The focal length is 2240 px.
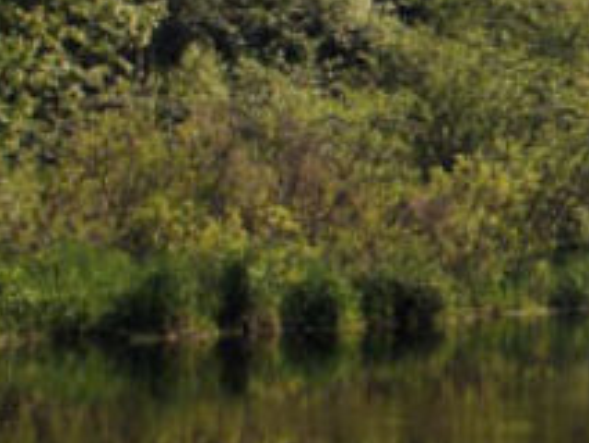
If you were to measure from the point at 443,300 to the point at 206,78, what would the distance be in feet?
22.6

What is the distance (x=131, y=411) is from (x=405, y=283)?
14523mm

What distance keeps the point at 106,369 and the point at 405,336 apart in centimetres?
833

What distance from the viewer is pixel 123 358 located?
32930 mm

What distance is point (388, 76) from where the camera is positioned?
154ft

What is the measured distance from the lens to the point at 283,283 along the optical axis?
3787cm

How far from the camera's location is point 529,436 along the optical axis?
23.6 meters

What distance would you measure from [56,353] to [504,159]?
13.6 meters

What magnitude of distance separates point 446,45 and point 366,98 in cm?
219

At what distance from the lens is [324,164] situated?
3936 cm

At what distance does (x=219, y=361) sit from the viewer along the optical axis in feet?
107

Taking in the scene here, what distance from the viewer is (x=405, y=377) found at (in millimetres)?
30243

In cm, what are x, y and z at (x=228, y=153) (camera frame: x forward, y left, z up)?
(3825, 110, 114)

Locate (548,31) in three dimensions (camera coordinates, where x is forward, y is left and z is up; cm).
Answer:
(4745, -539, 401)

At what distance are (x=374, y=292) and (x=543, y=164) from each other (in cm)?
681

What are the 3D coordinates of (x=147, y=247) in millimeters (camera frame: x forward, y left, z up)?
(37843, 2428, -447)

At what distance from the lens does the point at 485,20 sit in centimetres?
4739

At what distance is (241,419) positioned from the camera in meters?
24.9
